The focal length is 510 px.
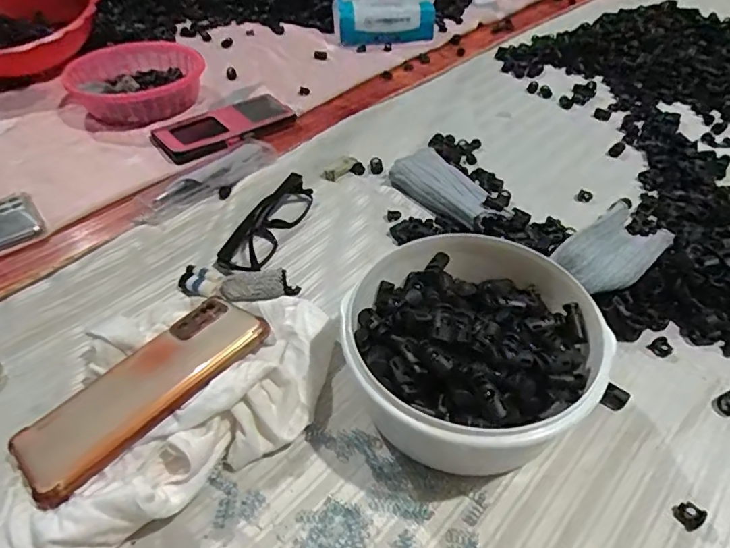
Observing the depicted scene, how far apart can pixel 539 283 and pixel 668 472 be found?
14.3 cm

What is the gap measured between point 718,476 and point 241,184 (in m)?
0.471

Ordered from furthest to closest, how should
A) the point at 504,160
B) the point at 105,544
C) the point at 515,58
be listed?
the point at 515,58
the point at 504,160
the point at 105,544

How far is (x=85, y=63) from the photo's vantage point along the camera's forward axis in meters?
0.794

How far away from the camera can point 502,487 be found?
315mm

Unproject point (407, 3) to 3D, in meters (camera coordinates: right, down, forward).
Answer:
(0.068, -0.433, 0.810)

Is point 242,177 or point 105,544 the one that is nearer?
point 105,544

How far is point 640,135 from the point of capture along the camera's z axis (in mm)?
604

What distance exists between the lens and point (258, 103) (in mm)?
700

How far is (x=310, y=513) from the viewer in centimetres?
30.6

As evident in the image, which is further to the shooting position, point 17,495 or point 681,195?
point 681,195

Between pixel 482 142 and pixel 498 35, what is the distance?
0.388m

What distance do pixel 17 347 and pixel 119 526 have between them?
214 millimetres

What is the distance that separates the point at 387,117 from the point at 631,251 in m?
0.368

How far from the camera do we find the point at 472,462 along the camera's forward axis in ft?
1.054

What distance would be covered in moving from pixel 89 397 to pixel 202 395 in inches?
3.47

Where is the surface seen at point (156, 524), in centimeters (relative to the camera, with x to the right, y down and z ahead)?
(-12.5, 14.9, 30.1)

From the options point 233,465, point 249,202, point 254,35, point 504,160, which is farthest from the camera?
point 254,35

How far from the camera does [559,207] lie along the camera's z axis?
1.710ft

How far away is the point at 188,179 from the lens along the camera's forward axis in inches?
20.33

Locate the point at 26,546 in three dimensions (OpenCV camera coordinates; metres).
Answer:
(-0.176, 0.141, 0.262)

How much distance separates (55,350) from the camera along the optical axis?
1.329ft

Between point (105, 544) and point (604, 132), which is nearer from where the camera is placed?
point (105, 544)
